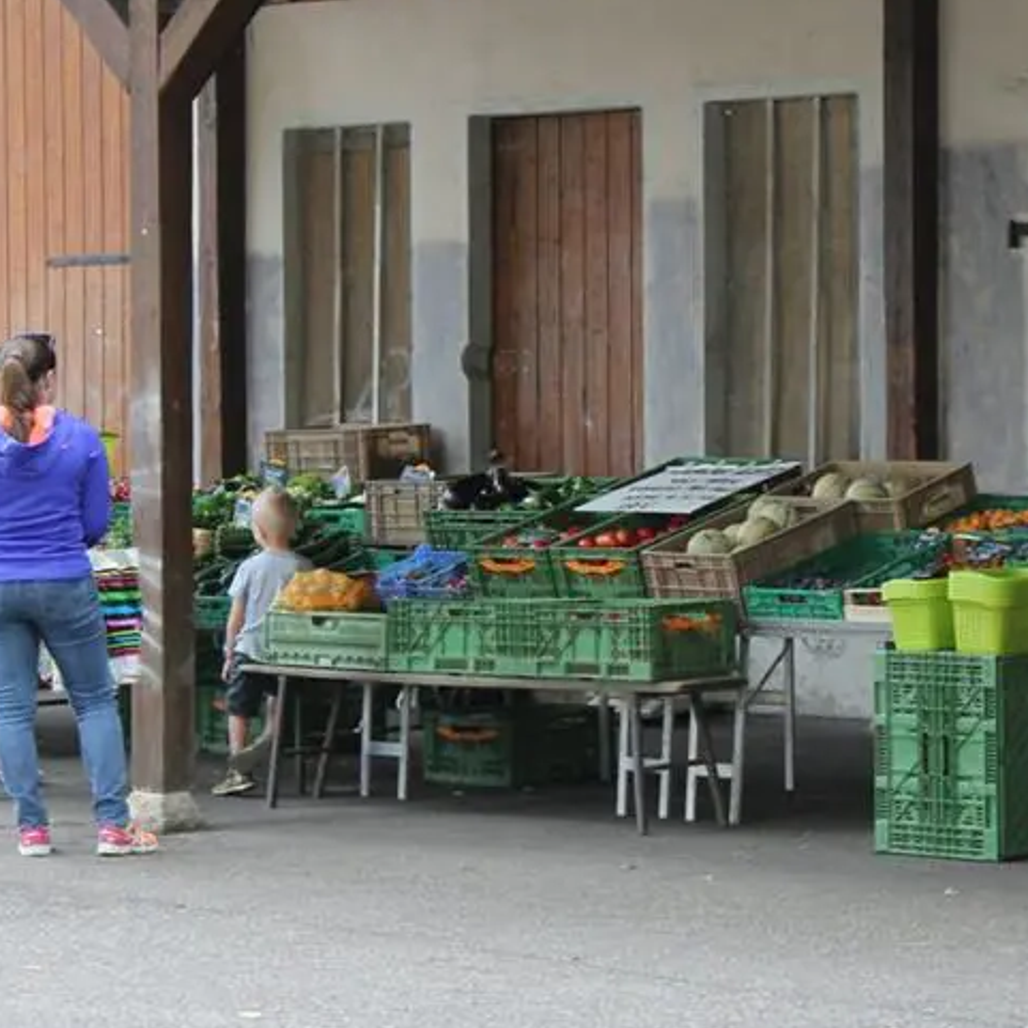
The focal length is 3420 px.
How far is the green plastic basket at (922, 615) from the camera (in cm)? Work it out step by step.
Endpoints: (918, 578), (918, 652)
True size ≈ 25.0 cm
Size in the image = 652 - 578 = 74 px
Depth = focal length × true size / size in the image = 3420 × 25.0 / 74 = 1155.4 cm
